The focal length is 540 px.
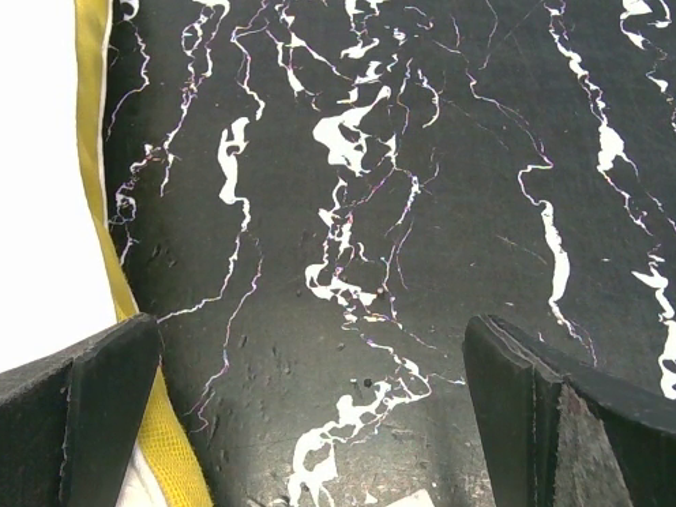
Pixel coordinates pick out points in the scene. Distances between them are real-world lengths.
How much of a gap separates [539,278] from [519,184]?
4.7 cm

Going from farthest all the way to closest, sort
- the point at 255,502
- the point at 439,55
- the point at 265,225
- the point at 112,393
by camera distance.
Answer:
the point at 439,55 > the point at 265,225 > the point at 255,502 > the point at 112,393

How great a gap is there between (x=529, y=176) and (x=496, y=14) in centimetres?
11.4

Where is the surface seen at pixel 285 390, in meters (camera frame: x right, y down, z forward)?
(-0.019, 0.051, 0.198)

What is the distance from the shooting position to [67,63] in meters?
0.202

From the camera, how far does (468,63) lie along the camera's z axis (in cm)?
28.0

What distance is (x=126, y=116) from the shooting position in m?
0.273

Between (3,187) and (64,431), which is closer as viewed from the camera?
(64,431)

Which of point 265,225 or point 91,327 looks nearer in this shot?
point 91,327

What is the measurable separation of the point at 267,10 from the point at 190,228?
0.151 m

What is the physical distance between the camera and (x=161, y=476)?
0.476 ft

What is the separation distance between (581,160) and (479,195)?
0.052 m

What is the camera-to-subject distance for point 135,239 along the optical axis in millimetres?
235

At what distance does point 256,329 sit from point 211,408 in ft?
0.112

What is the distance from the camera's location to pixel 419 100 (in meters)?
0.269

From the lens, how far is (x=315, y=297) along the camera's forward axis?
21.7 centimetres

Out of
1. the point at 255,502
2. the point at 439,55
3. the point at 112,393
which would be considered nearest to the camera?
the point at 112,393

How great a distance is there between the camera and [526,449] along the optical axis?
103 mm

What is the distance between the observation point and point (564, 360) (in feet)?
0.341

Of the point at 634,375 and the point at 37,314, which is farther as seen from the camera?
the point at 634,375

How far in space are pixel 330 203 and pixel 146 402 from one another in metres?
0.127

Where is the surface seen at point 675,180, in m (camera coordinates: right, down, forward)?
(0.150, -0.033, 0.237)

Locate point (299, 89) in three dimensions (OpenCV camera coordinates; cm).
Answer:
(-2.0, -8.4, 27.7)
